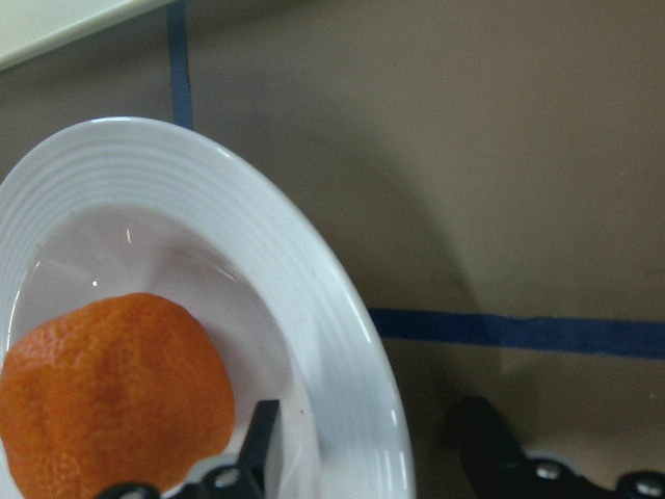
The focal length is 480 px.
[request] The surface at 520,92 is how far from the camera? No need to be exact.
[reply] 13 centimeters
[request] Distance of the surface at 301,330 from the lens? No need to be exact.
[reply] 14 centimeters
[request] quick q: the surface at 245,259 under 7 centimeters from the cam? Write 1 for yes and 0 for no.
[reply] 0
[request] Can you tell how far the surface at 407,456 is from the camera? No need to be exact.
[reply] 13 centimeters
